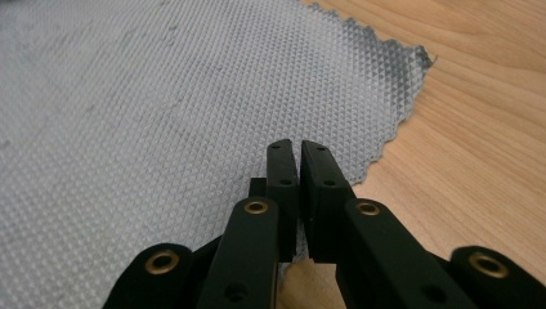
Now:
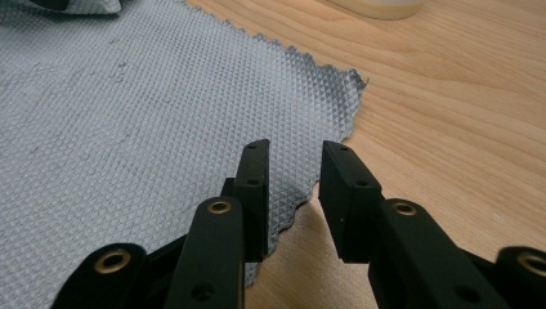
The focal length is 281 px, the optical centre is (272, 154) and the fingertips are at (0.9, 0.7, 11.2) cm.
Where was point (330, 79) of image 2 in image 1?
[392, 55]
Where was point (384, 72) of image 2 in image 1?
[448, 55]
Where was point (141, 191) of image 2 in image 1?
[193, 156]
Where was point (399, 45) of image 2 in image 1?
[467, 27]
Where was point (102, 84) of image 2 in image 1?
[153, 46]
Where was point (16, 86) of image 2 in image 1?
[70, 44]
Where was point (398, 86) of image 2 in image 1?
[463, 72]
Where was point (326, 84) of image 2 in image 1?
[387, 61]
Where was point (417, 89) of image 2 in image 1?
[484, 76]
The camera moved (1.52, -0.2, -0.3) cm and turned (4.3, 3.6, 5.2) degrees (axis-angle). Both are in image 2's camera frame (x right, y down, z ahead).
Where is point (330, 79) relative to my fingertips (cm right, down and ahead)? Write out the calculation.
In image 1: (392, 55)
Lens distortion: small
Without the rotation = (392, 55) rotated by (-4.3, -3.6, -5.2) degrees = (361, 71)
Parallax in x = 361 - 330 = 31 px
Pixels from centre = 361 - 272 = 89 px
Depth = (focal length * move right - pixels from centre * move ahead) / parallax = (281 * 1.52 - 89 * (-0.3)) / 31 = (427.12 - (-26.7)) / 31 = 453.82 / 31 = 14.6 cm
Right of the camera = (x - centre x) * depth / focal length = (330 - 272) * 14.6 / 281 = 3.0 cm
Down from the camera = (y - centre y) * depth / focal length = (79 - 154) * 14.6 / 281 = -3.9 cm
Offset = (right, down, depth) - fingertips = (3.0, -3.9, 14.6) - (0.9, 0.7, 11.2) = (2.1, -4.6, 3.4) cm
Between the fingers? no
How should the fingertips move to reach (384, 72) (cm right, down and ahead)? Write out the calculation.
In image 1: (448, 55)
Lens distortion: small
Without the rotation = (448, 55) rotated by (-4.3, -3.6, -5.2) degrees = (412, 67)
Parallax in x = 412 - 384 = 28 px
Pixels from centre = 412 - 272 = 140 px
Depth = (focal length * move right - pixels from centre * move ahead) / parallax = (281 * 1.52 - 140 * (-0.3)) / 28 = (427.12 - (-42)) / 28 = 469.12 / 28 = 16.8 cm
Right of the camera = (x - centre x) * depth / focal length = (384 - 272) * 16.8 / 281 = 6.7 cm
Down from the camera = (y - centre y) * depth / focal length = (72 - 154) * 16.8 / 281 = -4.9 cm
Offset = (right, down, depth) - fingertips = (6.7, -4.9, 16.8) - (0.9, 0.7, 11.2) = (5.8, -5.6, 5.6) cm
Between the fingers? no
